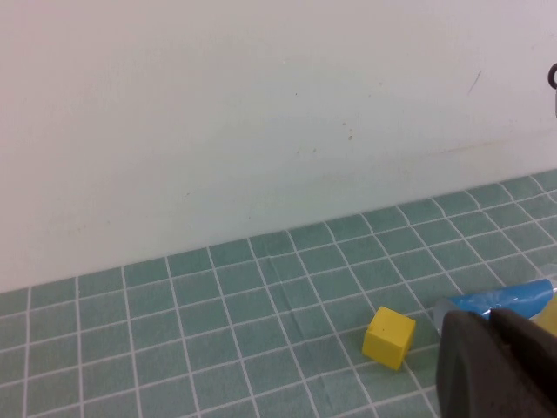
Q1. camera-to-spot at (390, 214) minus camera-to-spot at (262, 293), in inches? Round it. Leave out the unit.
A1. 5

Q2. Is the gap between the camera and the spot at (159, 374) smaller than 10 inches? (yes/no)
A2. No

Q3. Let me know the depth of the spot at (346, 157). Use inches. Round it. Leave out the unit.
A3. 26

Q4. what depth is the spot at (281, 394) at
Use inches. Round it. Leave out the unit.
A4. 20

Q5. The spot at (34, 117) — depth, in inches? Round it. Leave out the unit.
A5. 20

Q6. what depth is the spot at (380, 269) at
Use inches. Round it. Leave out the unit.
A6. 25

